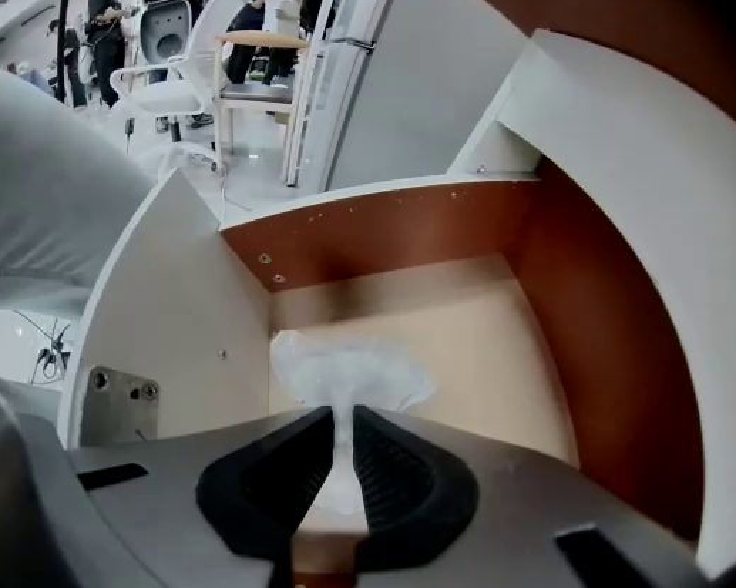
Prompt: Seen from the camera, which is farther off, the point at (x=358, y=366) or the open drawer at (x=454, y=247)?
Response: The open drawer at (x=454, y=247)

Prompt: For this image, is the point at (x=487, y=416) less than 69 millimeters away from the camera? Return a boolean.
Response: False

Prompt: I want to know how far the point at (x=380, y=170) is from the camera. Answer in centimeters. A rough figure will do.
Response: 55 centimeters

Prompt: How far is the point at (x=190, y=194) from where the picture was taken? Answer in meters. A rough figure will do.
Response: 0.11 meters

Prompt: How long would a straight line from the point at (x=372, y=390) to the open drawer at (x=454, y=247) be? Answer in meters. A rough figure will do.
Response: 0.16 meters

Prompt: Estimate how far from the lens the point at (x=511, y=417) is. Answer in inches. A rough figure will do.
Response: 6 inches

